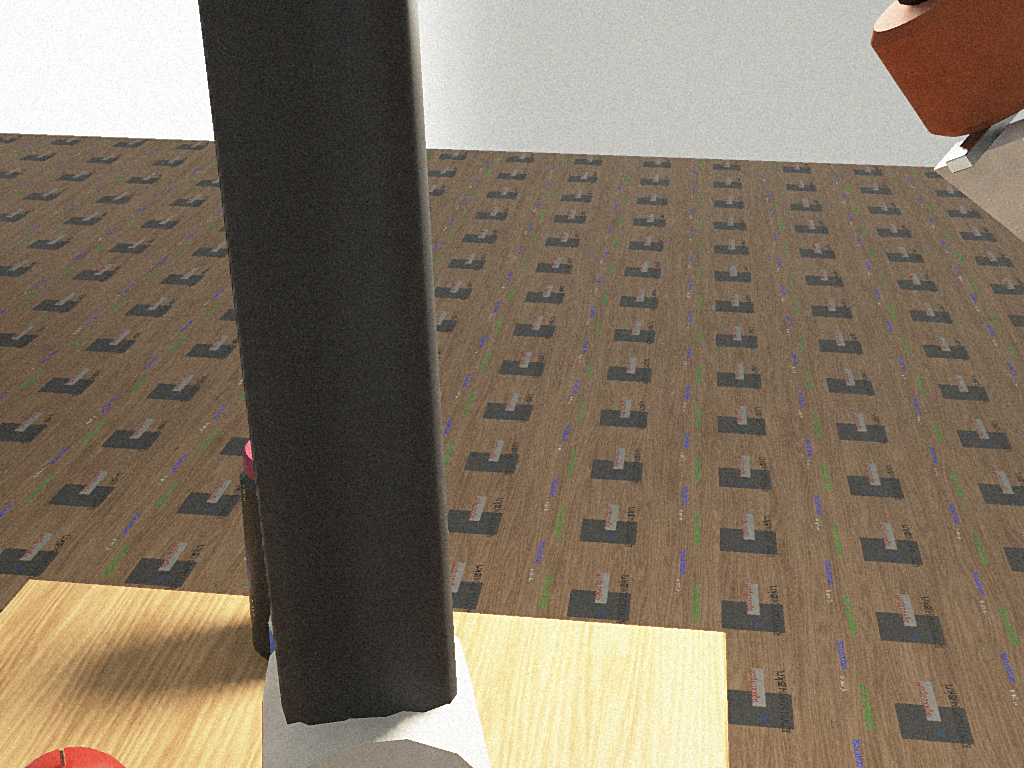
Q: How far does pixel (212, 733) lie from the point of view of this shot? Roughly is fine.
A: 881 mm
Q: How far does pixel (82, 761) lie from the point of view of this shot? Roughly is fine.
A: 751 mm
Q: How far does pixel (1006, 600) lie from the point of view of this shot? Roughly is fine.
A: 2346 mm
Q: How far does pixel (427, 761) lie from the point of view of this shot? Roughly is fine.
A: 581 mm
Q: How far does pixel (254, 646) lie from the point of view of this shot? Roughly is fine.
A: 959 mm
Q: How far does pixel (797, 415) lie from the point of view of this shot? Roughly is fine.
A: 3044 mm
Q: Checking: how far is pixel (358, 641) from my camera right now? Roughly is fine.
A: 572 mm
